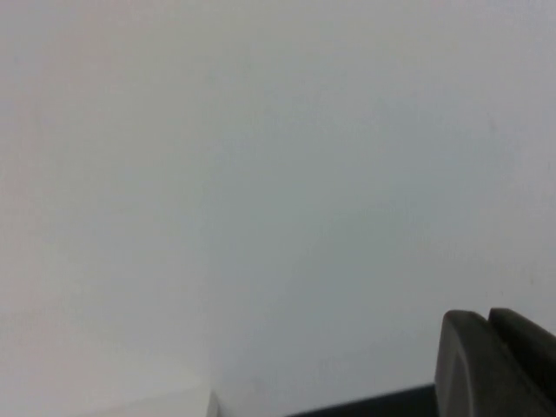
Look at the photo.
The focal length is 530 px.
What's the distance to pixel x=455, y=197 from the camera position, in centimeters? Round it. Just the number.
70

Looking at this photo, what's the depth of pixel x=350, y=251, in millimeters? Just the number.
716

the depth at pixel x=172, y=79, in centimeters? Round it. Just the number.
64

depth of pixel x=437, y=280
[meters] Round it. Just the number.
0.73

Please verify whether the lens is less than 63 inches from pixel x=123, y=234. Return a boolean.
true

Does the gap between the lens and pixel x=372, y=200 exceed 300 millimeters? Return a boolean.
true

